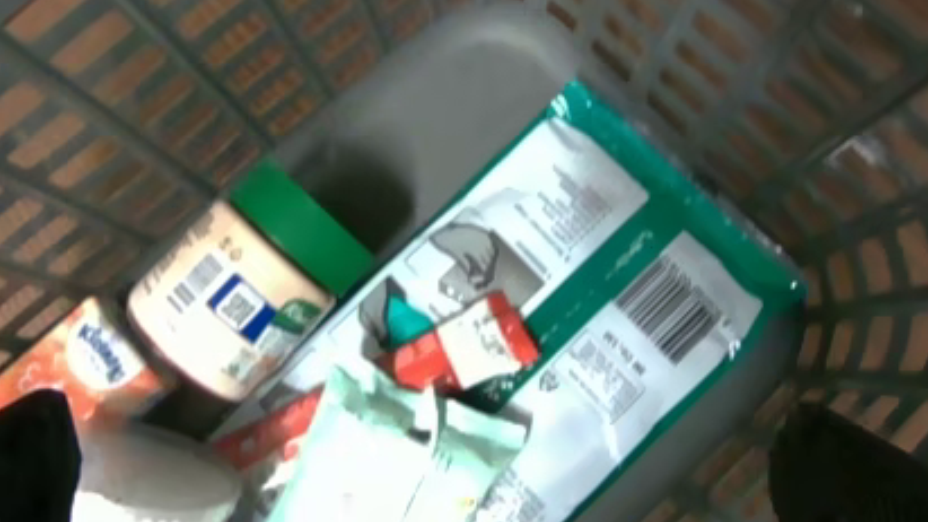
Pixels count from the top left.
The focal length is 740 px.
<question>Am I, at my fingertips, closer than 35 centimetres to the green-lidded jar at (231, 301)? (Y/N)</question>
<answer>Y</answer>
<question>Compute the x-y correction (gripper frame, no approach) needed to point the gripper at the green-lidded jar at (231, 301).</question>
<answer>7.8 centimetres to the left, 9.3 centimetres down</answer>
